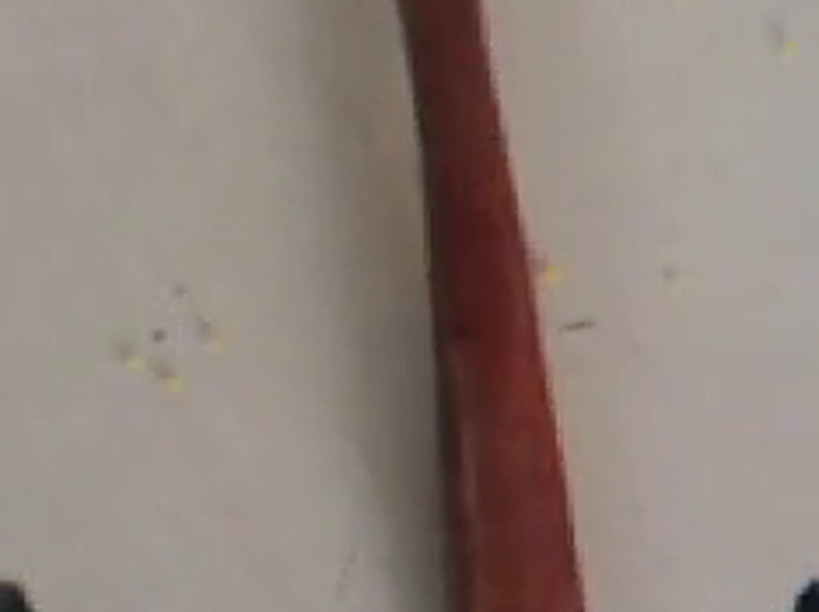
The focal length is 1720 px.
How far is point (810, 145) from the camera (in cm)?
19.6
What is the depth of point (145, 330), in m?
0.185
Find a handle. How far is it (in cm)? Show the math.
Position in the image: (516, 575)
Edges: (437, 348), (541, 337)
Size in pixels = √((541 - 437)² + (348 - 337)²) = 105 px
Real size ≈ 1.1 cm
Depth = focal length × real size / size in pixels = 1720 × 1.1 / 105 = 18.0 cm
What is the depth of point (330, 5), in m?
0.184
